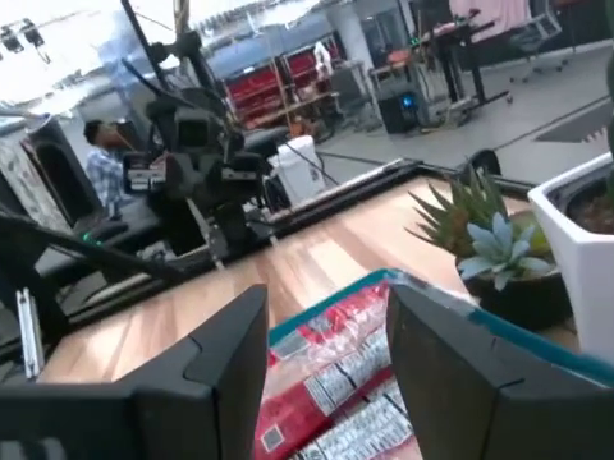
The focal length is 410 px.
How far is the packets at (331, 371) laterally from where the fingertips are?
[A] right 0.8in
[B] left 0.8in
[A] right 0.8in
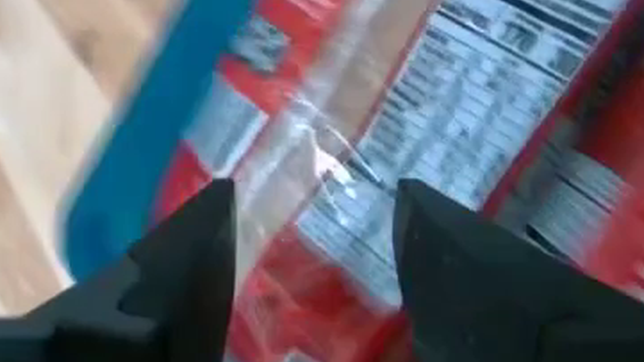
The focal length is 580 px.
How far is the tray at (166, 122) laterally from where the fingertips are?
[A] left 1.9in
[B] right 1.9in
[A] left 1.9in
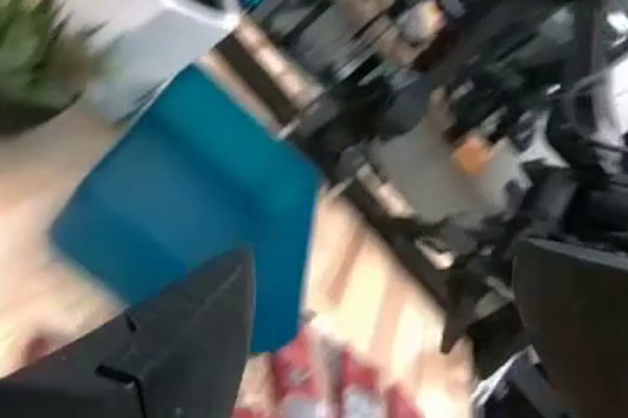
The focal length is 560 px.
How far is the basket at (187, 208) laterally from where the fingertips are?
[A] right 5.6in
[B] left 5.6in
[B] left 5.6in
